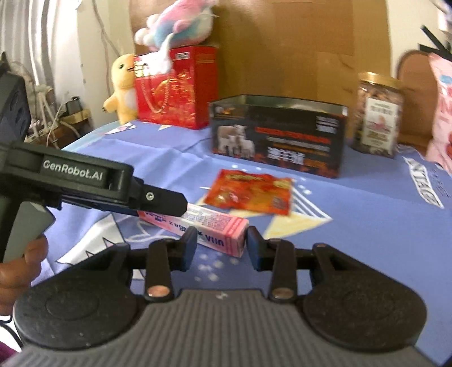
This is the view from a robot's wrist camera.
Which would more easily pass through a narrow gap, the red snack packet located at (234, 189) or the black box located at (295, 134)?
Answer: the red snack packet
With a close-up lens at one fixed working distance, which of the black box located at (295, 134) or the red snack packet located at (234, 189) would take more scanning to image completely?
Answer: the black box
Hit the black box located at (295, 134) sideways toward the farthest side edge of the frame. Which way is that, left or right?
Answer: left
